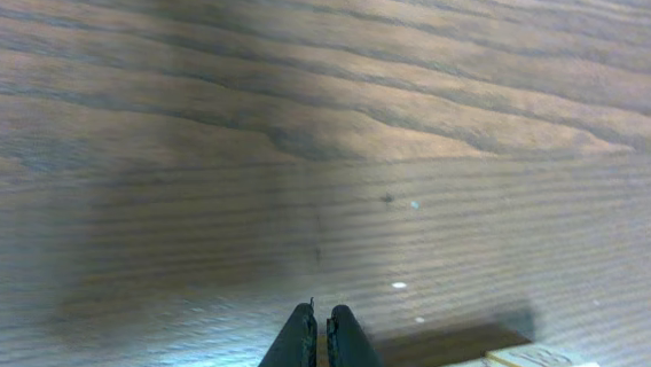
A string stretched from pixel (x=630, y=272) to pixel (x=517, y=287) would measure 8.2cm.
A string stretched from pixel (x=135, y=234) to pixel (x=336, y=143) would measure 7.9cm.
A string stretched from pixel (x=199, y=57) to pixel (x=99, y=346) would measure 10.1cm.
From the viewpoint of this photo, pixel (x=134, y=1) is 12.8cm away.
